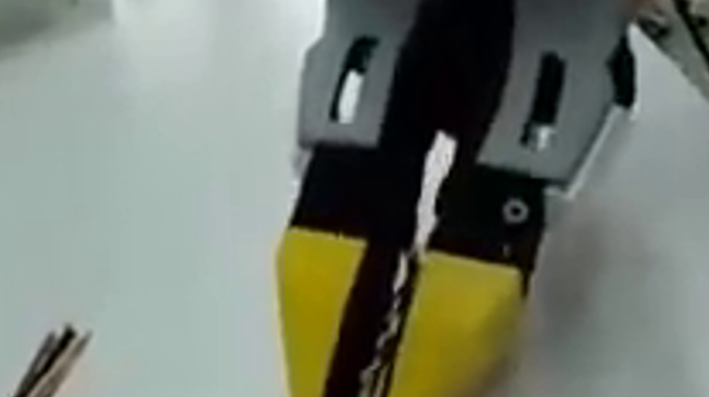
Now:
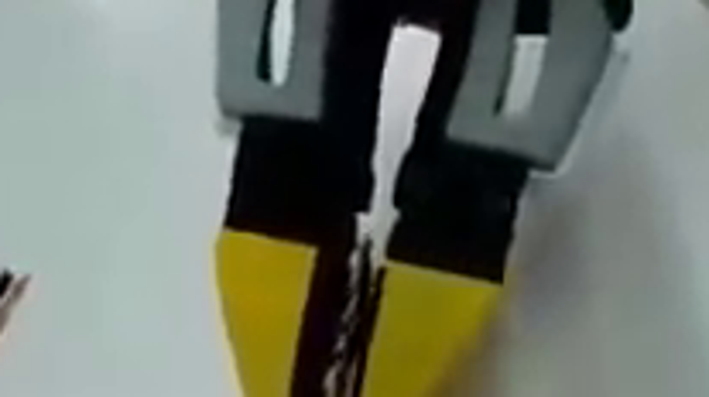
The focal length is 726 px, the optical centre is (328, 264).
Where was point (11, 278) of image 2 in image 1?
[74, 335]
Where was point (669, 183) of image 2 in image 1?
[685, 278]
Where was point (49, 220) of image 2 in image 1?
[110, 284]
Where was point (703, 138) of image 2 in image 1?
out of view
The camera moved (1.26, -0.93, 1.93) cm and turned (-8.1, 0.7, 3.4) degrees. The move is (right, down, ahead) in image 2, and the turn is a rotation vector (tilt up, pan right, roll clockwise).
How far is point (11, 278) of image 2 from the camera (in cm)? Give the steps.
Match in image 1: (74, 335)
Lens distortion: too large to triangulate
Estimated depth ≈ 22.0 cm
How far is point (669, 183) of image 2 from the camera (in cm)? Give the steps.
Match in image 1: (685, 278)
Lens distortion: too large to triangulate
Estimated depth ≈ 20.5 cm
